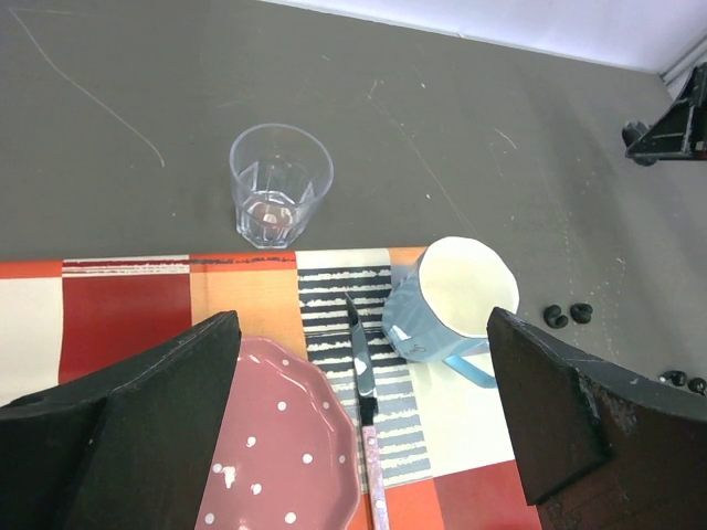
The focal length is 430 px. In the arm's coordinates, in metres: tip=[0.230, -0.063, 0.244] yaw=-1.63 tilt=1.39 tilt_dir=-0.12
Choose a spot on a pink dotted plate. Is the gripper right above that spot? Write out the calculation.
Pink dotted plate: pixel (283, 474)
Going straight down, the gripper lands at: (277, 423)
Error right in the image ≈ 0.007 m
Error up in the image ≈ -0.036 m
Image right, in the arm's axes = (cos(yaw), sin(yaw)) = (cos(-1.63), sin(-1.63)) = (-0.059, -0.998)
Image up, in the arm's axes = (-sin(yaw), cos(yaw)) = (0.998, -0.059)
Move = error right × image right + error up × image up = 0.007 × (-0.059, -0.998) + (-0.036) × (0.998, -0.059) = (-0.036, -0.005) m
Target = tip + move = (0.230, -0.063) + (-0.036, -0.005) = (0.194, -0.068) m
Distance to move = √((-0.036)² + (-0.005)²) = 0.036 m
Lined up (within 0.02 m)? 0.036 ≥ 0.02, so no
